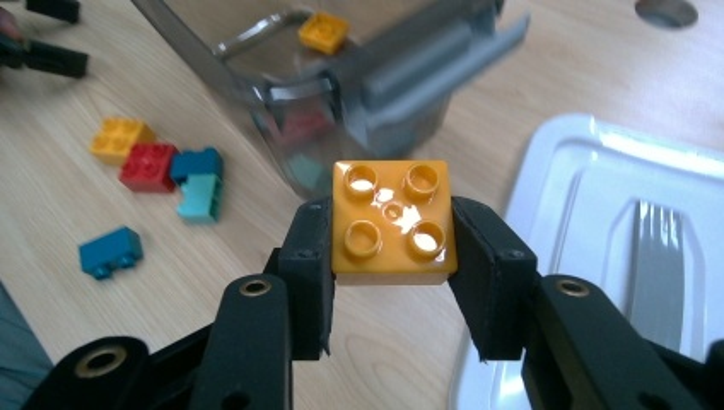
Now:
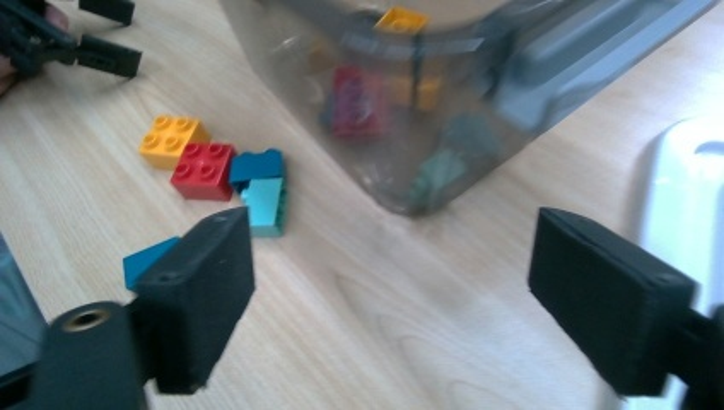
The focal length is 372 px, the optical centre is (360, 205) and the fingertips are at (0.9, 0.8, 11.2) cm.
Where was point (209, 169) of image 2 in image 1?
[151, 168]
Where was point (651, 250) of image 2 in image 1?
[510, 229]
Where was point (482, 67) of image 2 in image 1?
[324, 104]
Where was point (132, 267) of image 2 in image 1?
[87, 253]
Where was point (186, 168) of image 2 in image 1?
[132, 167]
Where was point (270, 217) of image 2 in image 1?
[205, 207]
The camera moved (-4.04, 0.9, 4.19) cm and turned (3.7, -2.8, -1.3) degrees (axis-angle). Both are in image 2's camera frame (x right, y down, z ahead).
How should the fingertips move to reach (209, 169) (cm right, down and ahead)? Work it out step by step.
Same point in image 1: (151, 168)
Lens distortion: small
Without the rotation = (151, 168) rotated by (-3.7, 2.8, 1.3) degrees = (176, 188)
Parallax in x = 176 - 209 = -33 px
Pixels from centre = 176 - 360 = -184 px
Depth = (focal length · move right - pixels from centre · move ahead) / parallax = (372 · (-4.04) - (-184) · 4.19) / (-33) = (-1502.88 - (-770.96)) / (-33) = -731.92 / (-33) = 22.2 cm
Right of the camera = (x - centre x) · depth / focal length = (209 - 360) · 22.2 / 372 = -9.0 cm
Down from the camera = (y - centre y) · depth / focal length = (169 - 205) · 22.2 / 372 = -2.1 cm
From the fingertips = (right, down, depth) - fingertips = (-9.0, -2.1, 22.2) - (0.9, 0.8, 11.2) = (-9.9, -2.9, 11.0) cm
Between the fingers? no
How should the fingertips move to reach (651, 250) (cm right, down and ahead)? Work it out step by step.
Same point in image 1: (510, 229)
Lens distortion: small
Without the rotation = (510, 229) rotated by (-3.7, 2.8, 1.3) degrees = (532, 258)
Parallax in x = 532 - 651 = -119 px
Pixels from centre = 532 - 360 = 172 px
Depth = (focal length · move right - pixels from centre · move ahead) / parallax = (372 · (-4.04) - 172 · 4.19) / (-119) = (-1502.88 - 720.68) / (-119) = -2223.56 / (-119) = 18.7 cm
Right of the camera ≈ 14.8 cm
Down from the camera ≈ 2.3 cm
From the fingertips = (right, down, depth) - fingertips = (14.8, 2.3, 18.7) - (0.9, 0.8, 11.2) = (13.9, 1.5, 7.5) cm
Between the fingers? no
